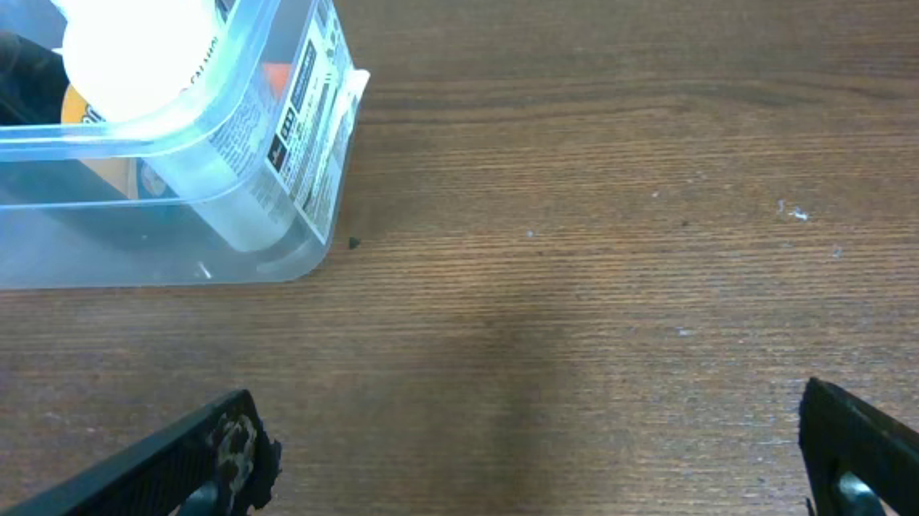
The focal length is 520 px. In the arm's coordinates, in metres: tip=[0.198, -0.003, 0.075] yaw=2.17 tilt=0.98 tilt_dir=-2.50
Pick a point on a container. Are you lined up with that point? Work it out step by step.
Container: at (105, 228)
Going straight down, the gripper lands at: (522, 473)
Gap right in the picture ≈ -0.140 m
Gap up in the picture ≈ 0.070 m
Picture right, in the arm's axes = (cos(yaw), sin(yaw)) = (cos(2.17), sin(2.17)) = (-0.564, 0.826)
Picture up, in the arm's axes = (-sin(yaw), cos(yaw)) = (-0.826, -0.564)
Move = gap right · picture right + gap up · picture up = -0.140 · (-0.564, 0.826) + 0.070 · (-0.826, -0.564) = (0.021, -0.155) m
New position = tip + move = (0.198, -0.003) + (0.021, -0.155) = (0.219, -0.158) m
Length of the move = √(0.021² + (-0.155)²) = 0.156 m
Lined up (within 0.02 m)? 0.156 ≥ 0.02, so no
